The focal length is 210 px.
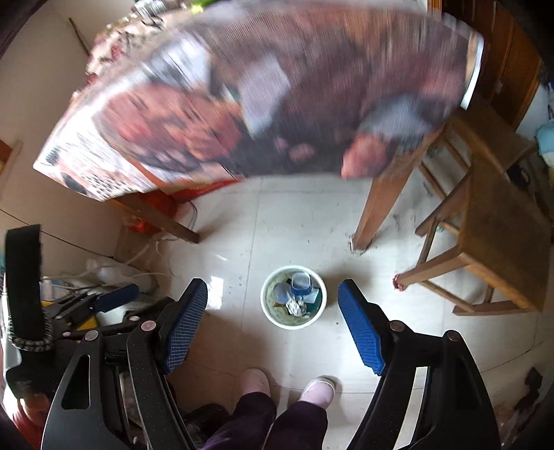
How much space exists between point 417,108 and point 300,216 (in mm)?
697

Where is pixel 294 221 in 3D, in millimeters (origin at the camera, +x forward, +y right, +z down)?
(828, 92, -29)

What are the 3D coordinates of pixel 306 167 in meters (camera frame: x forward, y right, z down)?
(0.253, 0.044, -0.076)

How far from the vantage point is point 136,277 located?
0.784 meters

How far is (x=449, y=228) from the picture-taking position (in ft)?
1.700

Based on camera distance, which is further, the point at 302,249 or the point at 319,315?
the point at 302,249

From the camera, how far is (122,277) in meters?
0.713

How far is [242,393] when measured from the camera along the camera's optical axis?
1.903 feet

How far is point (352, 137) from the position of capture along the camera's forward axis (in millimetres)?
192

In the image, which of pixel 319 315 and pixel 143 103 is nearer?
pixel 143 103

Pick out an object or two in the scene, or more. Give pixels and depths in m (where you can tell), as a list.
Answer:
- wooden stool (495, 225)
- patterned cloth (277, 87): 0.146 m
- crumpled foil ball (295, 306): 0.612 m
- blue-capped bottle (300, 281): 0.636 m

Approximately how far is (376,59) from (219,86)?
0.127 meters

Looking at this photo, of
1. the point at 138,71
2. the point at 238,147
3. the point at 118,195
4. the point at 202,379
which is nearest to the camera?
the point at 138,71

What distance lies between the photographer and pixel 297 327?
0.530 m

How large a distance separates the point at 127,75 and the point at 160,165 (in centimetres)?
15.6

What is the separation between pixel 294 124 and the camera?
0.610 feet

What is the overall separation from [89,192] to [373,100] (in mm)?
570

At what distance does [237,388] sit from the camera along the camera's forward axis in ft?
2.092
